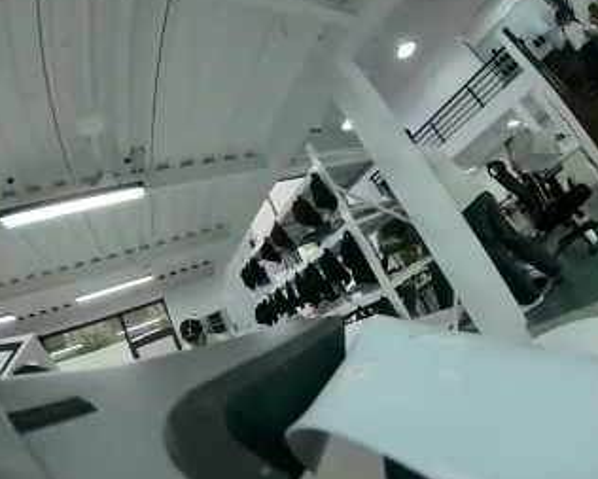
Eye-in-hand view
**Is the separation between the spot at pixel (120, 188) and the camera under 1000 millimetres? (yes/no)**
no

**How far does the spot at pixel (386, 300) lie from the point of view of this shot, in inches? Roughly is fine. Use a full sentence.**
Measured from the camera, the spot at pixel (386, 300) is 62 inches away.

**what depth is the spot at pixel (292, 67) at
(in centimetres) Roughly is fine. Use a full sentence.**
The spot at pixel (292, 67) is at a depth of 216 centimetres.

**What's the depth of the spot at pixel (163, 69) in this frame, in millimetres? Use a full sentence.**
From where the picture was taken, the spot at pixel (163, 69) is about 1724 millimetres away.

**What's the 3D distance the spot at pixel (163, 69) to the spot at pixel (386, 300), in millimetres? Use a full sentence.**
The spot at pixel (163, 69) and the spot at pixel (386, 300) sit about 2069 millimetres from each other.

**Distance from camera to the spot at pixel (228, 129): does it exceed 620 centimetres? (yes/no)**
no

